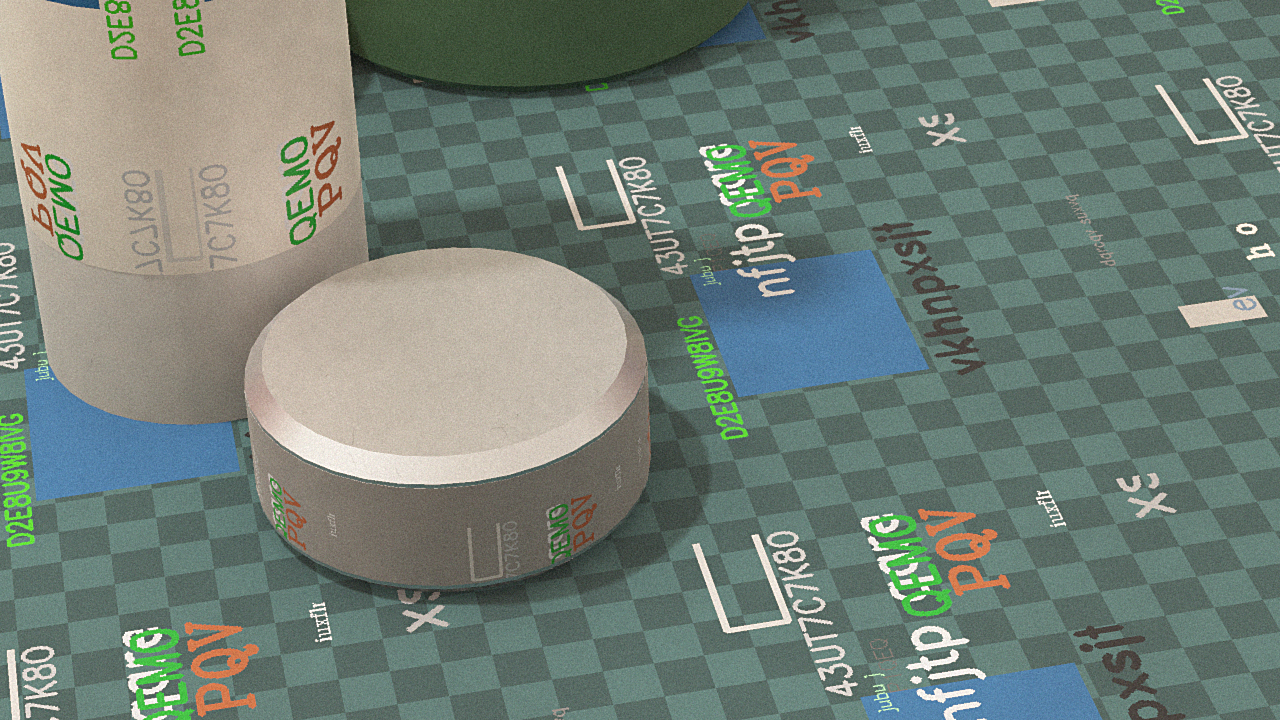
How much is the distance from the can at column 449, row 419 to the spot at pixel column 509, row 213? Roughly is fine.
5 in
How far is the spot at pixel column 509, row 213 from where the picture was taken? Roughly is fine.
32 in
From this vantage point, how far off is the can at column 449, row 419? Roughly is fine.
26 in
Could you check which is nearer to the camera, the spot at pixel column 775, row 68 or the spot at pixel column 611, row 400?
the spot at pixel column 611, row 400
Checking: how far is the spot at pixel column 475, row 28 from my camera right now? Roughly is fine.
33 in
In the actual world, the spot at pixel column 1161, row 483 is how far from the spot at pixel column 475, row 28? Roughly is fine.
9 in
